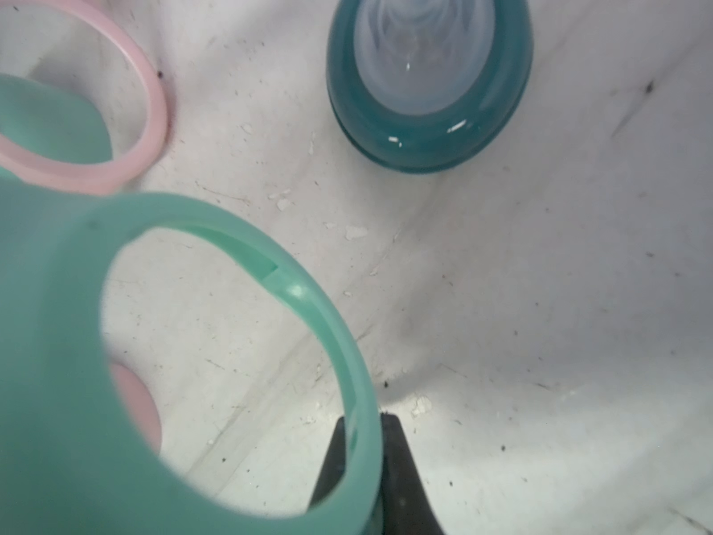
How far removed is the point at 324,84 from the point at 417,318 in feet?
0.319

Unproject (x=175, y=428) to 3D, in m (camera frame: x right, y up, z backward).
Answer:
(-0.101, -0.084, -0.173)

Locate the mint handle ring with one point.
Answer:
(35, 324)

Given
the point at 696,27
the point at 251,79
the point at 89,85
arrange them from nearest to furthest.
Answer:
1. the point at 696,27
2. the point at 251,79
3. the point at 89,85

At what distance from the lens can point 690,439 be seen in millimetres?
98

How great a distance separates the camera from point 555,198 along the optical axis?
0.101m

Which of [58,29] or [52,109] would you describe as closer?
[52,109]

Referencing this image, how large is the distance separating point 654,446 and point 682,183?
8.3 centimetres

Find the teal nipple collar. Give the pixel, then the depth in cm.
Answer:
(429, 153), 9.8 cm

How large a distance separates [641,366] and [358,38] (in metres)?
0.139

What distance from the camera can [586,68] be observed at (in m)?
0.094

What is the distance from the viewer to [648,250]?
0.310 feet

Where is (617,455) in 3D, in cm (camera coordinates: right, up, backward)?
(9.4, -6.3, -10.5)

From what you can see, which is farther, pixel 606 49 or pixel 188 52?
pixel 188 52

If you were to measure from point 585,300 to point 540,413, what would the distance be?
0.043m

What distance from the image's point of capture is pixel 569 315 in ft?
0.343

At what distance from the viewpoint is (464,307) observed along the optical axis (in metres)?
0.115

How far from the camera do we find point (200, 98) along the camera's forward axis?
0.142 meters

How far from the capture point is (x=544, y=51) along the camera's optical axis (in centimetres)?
9.7
